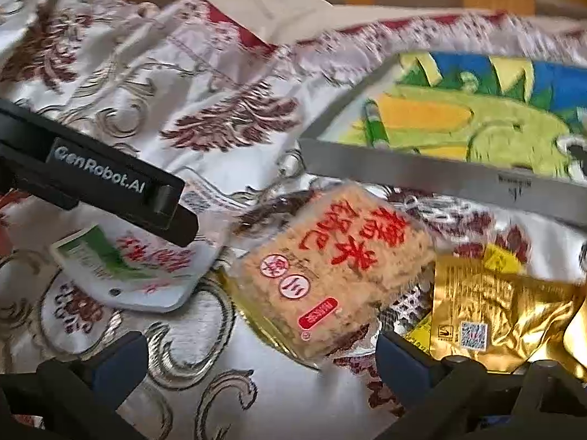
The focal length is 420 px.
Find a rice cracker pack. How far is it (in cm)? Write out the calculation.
Position in the image: (336, 266)
Edge pixels: (258, 333), (401, 212)
Size in the image = sqrt((401 - 258)^2 + (333 - 212)^2) = 187 px
Physical size: about 10.5 cm
Depth = focal length * physical size / size in the image = 420 * 10.5 / 187 = 23.6 cm
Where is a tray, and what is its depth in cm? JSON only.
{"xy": [502, 183], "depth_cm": 24.7}
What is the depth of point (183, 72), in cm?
53.0
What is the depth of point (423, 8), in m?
0.537
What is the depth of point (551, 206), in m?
0.229
